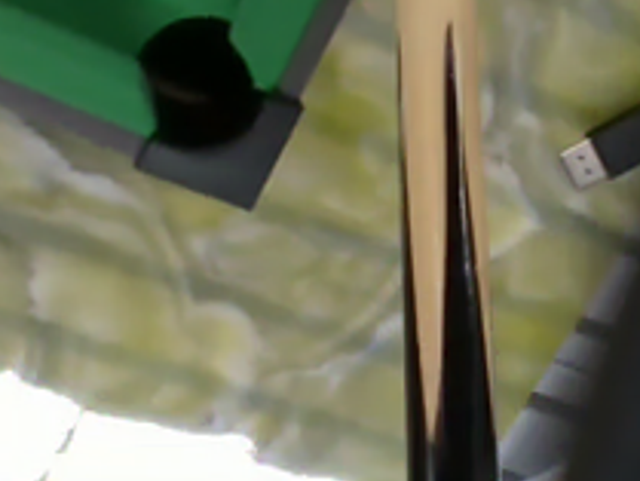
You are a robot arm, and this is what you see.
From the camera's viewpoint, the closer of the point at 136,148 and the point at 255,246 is the point at 136,148.
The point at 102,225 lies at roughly 514 millimeters from the camera.
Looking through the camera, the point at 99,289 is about 527 millimeters away.
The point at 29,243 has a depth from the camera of 515 millimeters.
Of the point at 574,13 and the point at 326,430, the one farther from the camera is the point at 326,430.
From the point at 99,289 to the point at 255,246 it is 60 millimeters.
